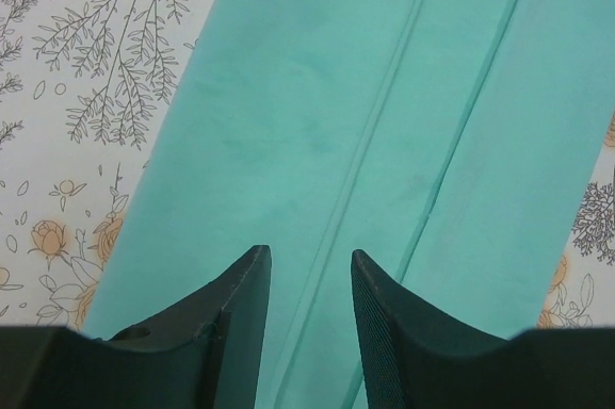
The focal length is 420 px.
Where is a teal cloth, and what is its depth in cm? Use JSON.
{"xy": [406, 103], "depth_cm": 24.7}
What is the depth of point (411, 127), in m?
0.247
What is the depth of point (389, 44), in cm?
24.7
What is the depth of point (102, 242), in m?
0.231
